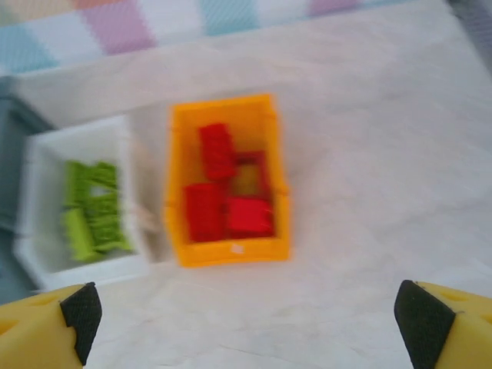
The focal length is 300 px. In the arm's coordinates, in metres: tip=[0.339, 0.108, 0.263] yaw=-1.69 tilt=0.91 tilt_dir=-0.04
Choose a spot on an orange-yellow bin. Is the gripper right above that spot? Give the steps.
Orange-yellow bin: pixel (226, 254)
Spot straight below the gripper: (269, 320)
Offset right in the picture ≈ -0.042 m
Offset up in the picture ≈ 0.063 m
Picture right, in the arm's axes = (cos(yaw), sin(yaw)) = (cos(-1.69), sin(-1.69)) = (-0.119, -0.993)
Picture up, in the arm's axes = (-sin(yaw), cos(yaw)) = (0.993, -0.119)
Move = offset right × picture right + offset up × picture up = -0.042 × (-0.119, -0.993) + 0.063 × (0.993, -0.119) = (0.068, 0.034) m
New position = tip + move = (0.339, 0.108) + (0.068, 0.034) = (0.407, 0.142) m
Distance to move = √(0.068² + 0.034²) = 0.076 m
Lined up (within 0.02 m)? 0.076 ≥ 0.02, so no
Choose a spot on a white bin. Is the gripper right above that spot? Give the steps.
White bin: pixel (78, 269)
Spot straight below the gripper: (269, 320)
Offset right in the picture ≈ -0.199 m
Offset up in the picture ≈ 0.049 m
Picture right, in the arm's axes = (cos(yaw), sin(yaw)) = (cos(-1.69), sin(-1.69)) = (-0.119, -0.993)
Picture up, in the arm's axes = (-sin(yaw), cos(yaw)) = (0.993, -0.119)
Move = offset right × picture right + offset up × picture up = -0.199 × (-0.119, -0.993) + 0.049 × (0.993, -0.119) = (0.072, 0.192) m
New position = tip + move = (0.339, 0.108) + (0.072, 0.192) = (0.411, 0.300) m
Distance to move = √(0.072² + 0.192²) = 0.205 m
Lined up (within 0.02 m)? 0.205 ≥ 0.02, so no
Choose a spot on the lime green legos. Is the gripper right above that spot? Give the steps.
Lime green legos: pixel (92, 207)
Spot straight below the gripper: (269, 320)
Offset right in the picture ≈ -0.209 m
Offset up in the picture ≈ 0.125 m
Picture right, in the arm's axes = (cos(yaw), sin(yaw)) = (cos(-1.69), sin(-1.69)) = (-0.119, -0.993)
Picture up, in the arm's axes = (-sin(yaw), cos(yaw)) = (0.993, -0.119)
Move = offset right × picture right + offset up × picture up = -0.209 × (-0.119, -0.993) + 0.125 × (0.993, -0.119) = (0.149, 0.193) m
New position = tip + move = (0.339, 0.108) + (0.149, 0.193) = (0.488, 0.301) m
Distance to move = √(0.149² + 0.193²) = 0.244 m
Lined up (within 0.02 m)? 0.244 ≥ 0.02, so no
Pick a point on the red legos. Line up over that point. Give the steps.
Red legos: pixel (226, 207)
Spot straight below the gripper: (269, 320)
Offset right in the picture ≈ -0.044 m
Offset up in the picture ≈ 0.117 m
Picture right, in the arm's axes = (cos(yaw), sin(yaw)) = (cos(-1.69), sin(-1.69)) = (-0.119, -0.993)
Picture up, in the arm's axes = (-sin(yaw), cos(yaw)) = (0.993, -0.119)
Move = offset right × picture right + offset up × picture up = -0.044 × (-0.119, -0.993) + 0.117 × (0.993, -0.119) = (0.121, 0.030) m
New position = tip + move = (0.339, 0.108) + (0.121, 0.030) = (0.460, 0.138) m
Distance to move = √(0.121² + 0.030²) = 0.125 m
Lined up already (within 0.02 m)? 0.125 ≥ 0.02, so no
